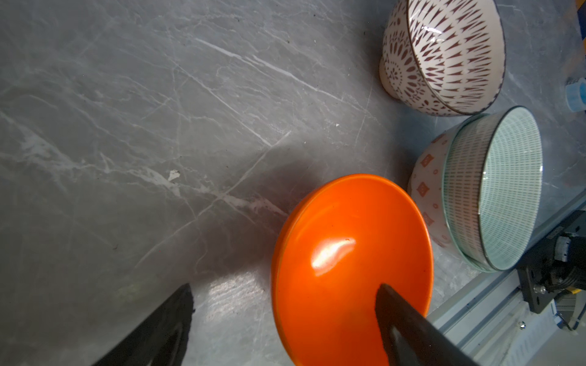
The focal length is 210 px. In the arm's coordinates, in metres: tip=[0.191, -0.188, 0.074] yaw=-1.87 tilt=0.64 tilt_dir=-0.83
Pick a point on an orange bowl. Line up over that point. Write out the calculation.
Orange bowl: pixel (352, 243)
Going straight down, the gripper lands at: (278, 290)
Error right in the image ≈ 0.071 m
Error up in the image ≈ 0.009 m
Image right, in the arm's axes = (cos(yaw), sin(yaw)) = (cos(-1.87), sin(-1.87)) = (-0.295, -0.956)
Image up, in the arm's axes = (-sin(yaw), cos(yaw)) = (0.956, -0.295)
Move = error right × image right + error up × image up = 0.071 × (-0.295, -0.956) + 0.009 × (0.956, -0.295) = (-0.012, -0.071) m
New position = tip + move = (0.191, -0.188) + (-0.012, -0.071) = (0.179, -0.259) m
Distance to move = √((-0.012)² + (-0.071)²) = 0.072 m
Already lined up (within 0.02 m)? 0.072 ≥ 0.02, so no
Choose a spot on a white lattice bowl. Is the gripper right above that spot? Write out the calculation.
White lattice bowl: pixel (442, 61)
Going straight down, the gripper lands at: (278, 290)
Error right in the image ≈ 0.183 m
Error up in the image ≈ 0.166 m
Image right, in the arm's axes = (cos(yaw), sin(yaw)) = (cos(-1.87), sin(-1.87)) = (-0.295, -0.956)
Image up, in the arm's axes = (-sin(yaw), cos(yaw)) = (0.956, -0.295)
Move = error right × image right + error up × image up = 0.183 × (-0.295, -0.956) + 0.166 × (0.956, -0.295) = (0.105, -0.224) m
New position = tip + move = (0.191, -0.188) + (0.105, -0.224) = (0.296, -0.412) m
Distance to move = √(0.105² + (-0.224)²) = 0.247 m
Lined up (within 0.02 m)? 0.247 ≥ 0.02, so no
